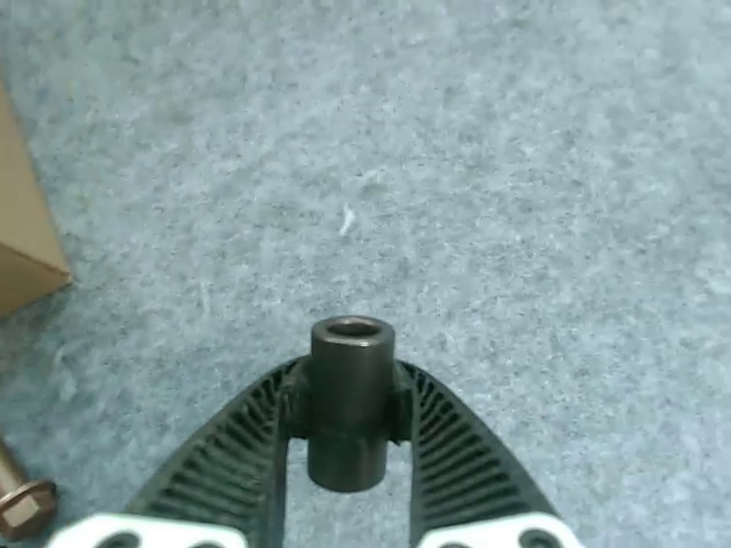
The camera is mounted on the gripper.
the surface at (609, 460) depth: 16.4 cm
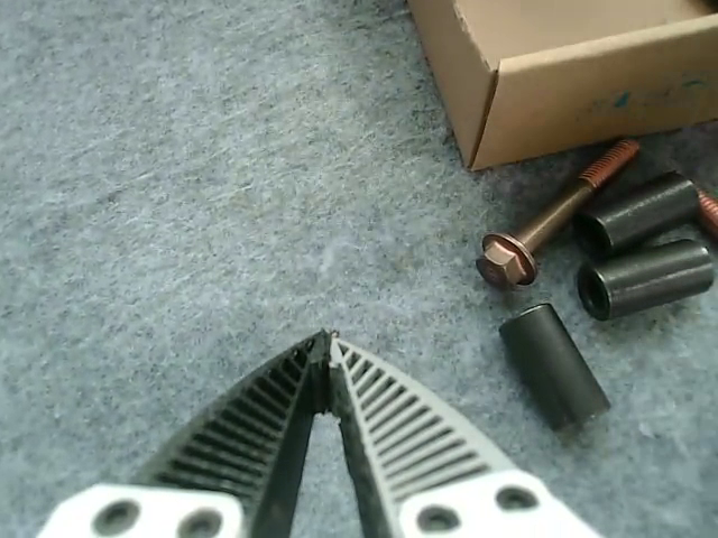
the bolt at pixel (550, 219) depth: 16.5 cm
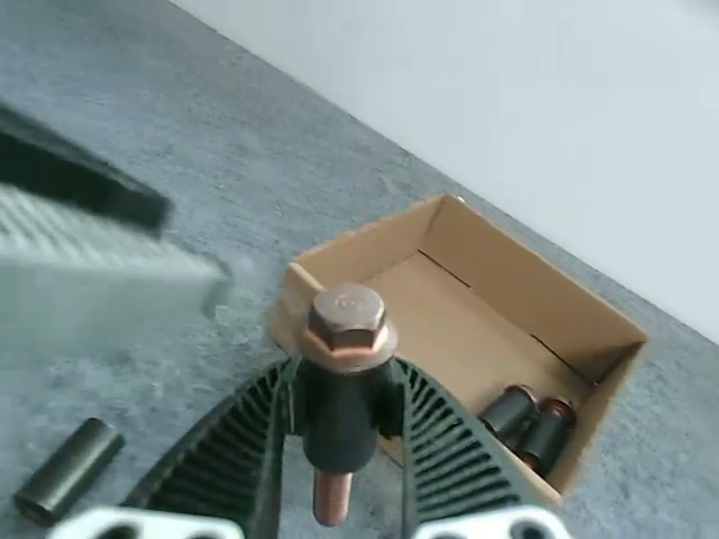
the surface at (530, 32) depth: 41.3 cm
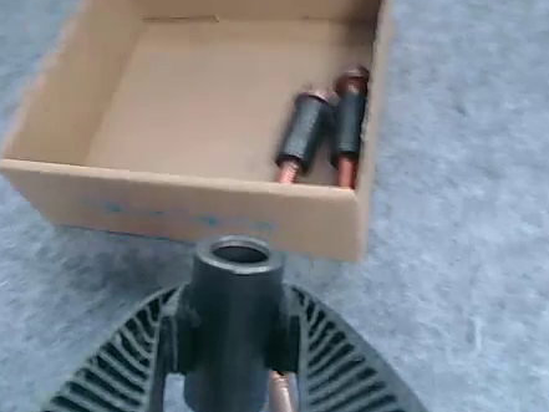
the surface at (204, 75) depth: 31.5 cm
